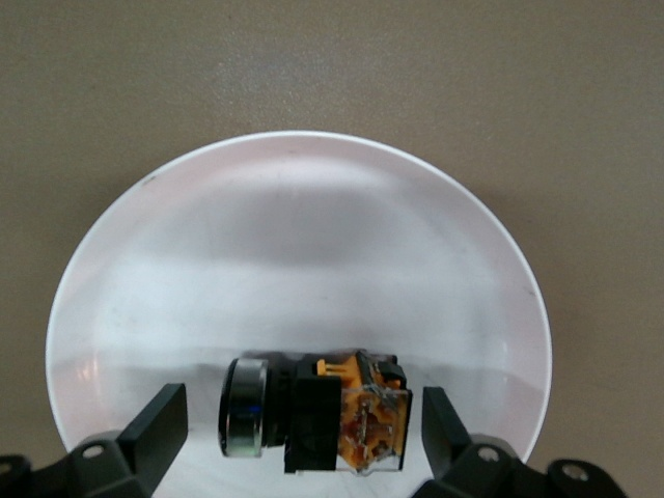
- Where along the depth axis is pixel (x=478, y=405), counting from the camera?
- About 163 millimeters.
- So how far is pixel (x=478, y=405) from pixel (x=73, y=425)?
- Just about 158 millimeters.
- Distance of pixel (x=236, y=271) from the lens?
- Its depth is about 153 millimeters.
- Pixel (x=73, y=425) — depth?
- About 150 millimeters.
- Camera-to-pixel (x=338, y=366) range?
- I'd say 149 millimeters.
- Say how far pixel (x=397, y=276) is from pixel (x=338, y=366).
- Around 41 millimeters, point to point.
- How far are pixel (x=236, y=271) and pixel (x=395, y=201) from each other?
- I'd say 65 millimeters.
- Could you estimate how far pixel (x=397, y=276) is from the camera?
- 154 millimeters from the camera.
